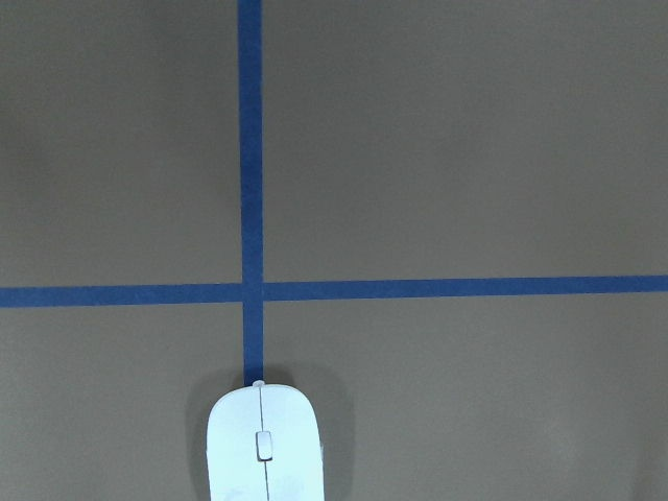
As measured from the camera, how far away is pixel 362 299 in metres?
0.247

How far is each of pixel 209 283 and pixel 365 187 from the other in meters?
0.088

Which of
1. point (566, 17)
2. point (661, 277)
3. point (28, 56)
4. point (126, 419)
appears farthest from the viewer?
point (661, 277)

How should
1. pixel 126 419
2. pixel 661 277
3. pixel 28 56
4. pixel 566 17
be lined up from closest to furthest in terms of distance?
1. pixel 28 56
2. pixel 566 17
3. pixel 126 419
4. pixel 661 277

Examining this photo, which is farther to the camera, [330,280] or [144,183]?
[330,280]

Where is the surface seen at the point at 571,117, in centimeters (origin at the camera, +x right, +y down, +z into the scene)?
(11.7, -6.6, 23.8)

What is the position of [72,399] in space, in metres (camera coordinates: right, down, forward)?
(-0.129, 0.072, 0.239)

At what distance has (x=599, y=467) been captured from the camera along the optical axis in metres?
0.301

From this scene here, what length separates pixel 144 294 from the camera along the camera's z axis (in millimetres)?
230

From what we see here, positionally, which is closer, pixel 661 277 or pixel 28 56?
pixel 28 56

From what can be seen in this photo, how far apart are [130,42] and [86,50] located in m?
0.018

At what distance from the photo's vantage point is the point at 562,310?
267 millimetres

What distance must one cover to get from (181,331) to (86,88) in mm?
117

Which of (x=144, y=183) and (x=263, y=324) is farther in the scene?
(x=263, y=324)

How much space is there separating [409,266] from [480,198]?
0.160 ft

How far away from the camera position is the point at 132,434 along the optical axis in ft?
0.816

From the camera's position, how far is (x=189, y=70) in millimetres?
206

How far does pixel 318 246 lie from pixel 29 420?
167 millimetres

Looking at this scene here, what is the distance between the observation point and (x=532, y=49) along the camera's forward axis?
225 millimetres

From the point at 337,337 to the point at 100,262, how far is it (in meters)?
0.120

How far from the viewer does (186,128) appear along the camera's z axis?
0.212 meters

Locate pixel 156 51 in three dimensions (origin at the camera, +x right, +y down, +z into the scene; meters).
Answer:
(-0.074, -0.084, 0.202)

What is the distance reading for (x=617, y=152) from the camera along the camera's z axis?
24.7 cm
